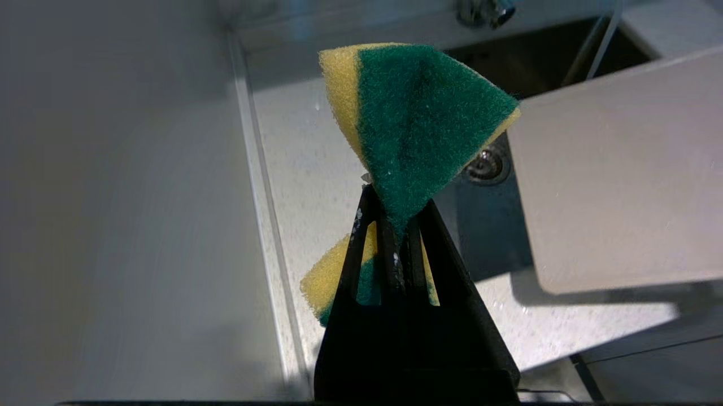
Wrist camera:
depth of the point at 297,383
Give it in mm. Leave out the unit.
369

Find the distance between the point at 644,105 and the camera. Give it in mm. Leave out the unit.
357

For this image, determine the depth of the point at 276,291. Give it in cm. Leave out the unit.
40.8

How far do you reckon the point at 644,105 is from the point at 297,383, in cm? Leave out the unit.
44.2

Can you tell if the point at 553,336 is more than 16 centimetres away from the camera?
yes

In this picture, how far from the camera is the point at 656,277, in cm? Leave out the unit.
30.4

